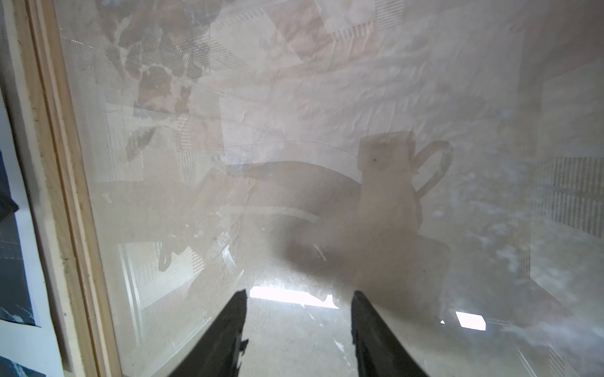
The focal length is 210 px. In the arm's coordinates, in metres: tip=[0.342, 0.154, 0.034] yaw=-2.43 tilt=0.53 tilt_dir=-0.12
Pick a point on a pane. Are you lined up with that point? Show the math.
Pane: pixel (273, 121)
Where the gripper would land: (309, 285)
Offset right in the image ≈ -0.018 m
Offset up in the image ≈ 0.080 m
Image right, in the arm's axes = (cos(yaw), sin(yaw)) = (cos(-2.43), sin(-2.43)) = (-0.757, -0.653)
Image up, in the arm's axes = (-sin(yaw), cos(yaw)) = (0.653, -0.757)
Move = offset right × image right + offset up × image up = -0.018 × (-0.757, -0.653) + 0.080 × (0.653, -0.757) = (0.066, -0.049) m
Goal = tip + move = (0.342, 0.154) + (0.066, -0.049) = (0.408, 0.105) m
Length of the move = √(0.066² + (-0.049)²) = 0.082 m
Lined up (within 0.02 m)? 0.082 ≥ 0.02, so no
